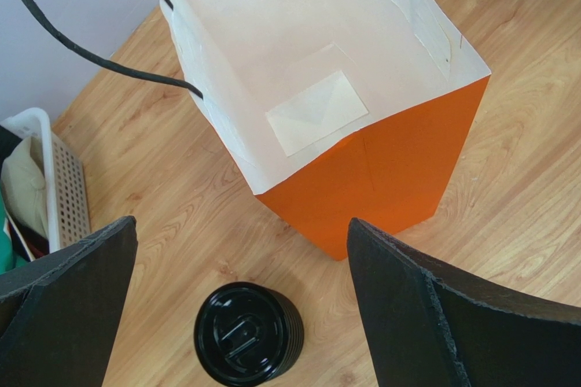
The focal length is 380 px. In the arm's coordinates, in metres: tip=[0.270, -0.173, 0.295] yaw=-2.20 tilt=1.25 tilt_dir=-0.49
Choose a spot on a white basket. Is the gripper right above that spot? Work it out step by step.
White basket: at (69, 227)
Going straight down, the gripper lands at: (347, 286)
Gap right in the picture ≈ -0.327 m
Gap up in the picture ≈ 0.075 m
Picture right, in the arm's axes = (cos(yaw), sin(yaw)) = (cos(-2.20), sin(-2.20)) = (-0.589, -0.808)
Picture up, in the arm's axes = (-sin(yaw), cos(yaw)) = (0.808, -0.589)
Move = gap right × picture right + gap up × picture up = -0.327 × (-0.589, -0.808) + 0.075 × (0.808, -0.589) = (0.253, 0.220) m
New position = tip + move = (0.270, -0.173) + (0.253, 0.220) = (0.523, 0.047) m
Length of the move = √(0.253² + 0.220²) = 0.335 m
Lined up (within 0.02 m)? 0.335 ≥ 0.02, so no
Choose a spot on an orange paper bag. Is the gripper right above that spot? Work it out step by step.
Orange paper bag: at (339, 73)
Going straight down, the gripper lands at: (347, 286)
Gap right in the picture ≈ 0.014 m (measured parallel to the ground, though from here the point appears left of the landing spot)
Gap up in the picture ≈ 0.254 m
Picture right, in the arm's axes = (cos(yaw), sin(yaw)) = (cos(-2.20), sin(-2.20)) = (-0.589, -0.808)
Picture up, in the arm's axes = (-sin(yaw), cos(yaw)) = (0.808, -0.589)
Move = gap right × picture right + gap up × picture up = 0.014 × (-0.589, -0.808) + 0.254 × (0.808, -0.589) = (0.197, -0.161) m
New position = tip + move = (0.270, -0.173) + (0.197, -0.161) = (0.467, -0.334) m
Length of the move = √(0.197² + (-0.161)²) = 0.254 m
Lined up (within 0.02 m)? 0.254 ≥ 0.02, so no
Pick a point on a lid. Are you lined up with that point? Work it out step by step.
Lid: at (241, 334)
Going straight down, the gripper lands at: (347, 286)
Gap right in the picture ≈ -0.090 m
Gap up in the picture ≈ -0.047 m
Picture right, in the arm's axes = (cos(yaw), sin(yaw)) = (cos(-2.20), sin(-2.20)) = (-0.589, -0.808)
Picture up, in the arm's axes = (-sin(yaw), cos(yaw)) = (0.808, -0.589)
Move = gap right × picture right + gap up × picture up = -0.090 × (-0.589, -0.808) + (-0.047) × (0.808, -0.589) = (0.015, 0.100) m
New position = tip + move = (0.270, -0.173) + (0.015, 0.100) = (0.285, -0.073) m
Length of the move = √(0.015² + 0.100²) = 0.101 m
Lined up (within 0.02 m)? 0.101 ≥ 0.02, so no
